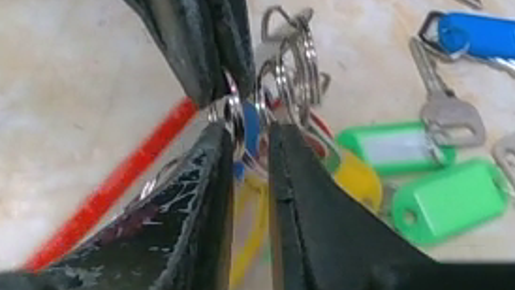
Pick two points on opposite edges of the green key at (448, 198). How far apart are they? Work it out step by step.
True size: about 2.3 cm
Edge pixels: (437, 171), (462, 232)
Size in pixels = sqrt((462 - 437)^2 + (232 - 171)^2) = 66 px
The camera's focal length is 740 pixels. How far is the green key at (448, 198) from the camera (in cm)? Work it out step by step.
Depth = focal length * true size / size in pixels = 740 * 2.3 / 66 = 25.8 cm
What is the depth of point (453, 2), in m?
0.33
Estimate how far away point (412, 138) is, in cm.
27.7
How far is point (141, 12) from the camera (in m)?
0.17
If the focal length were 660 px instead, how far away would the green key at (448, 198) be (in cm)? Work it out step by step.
Depth = focal length * true size / size in pixels = 660 * 2.3 / 66 = 23.0 cm
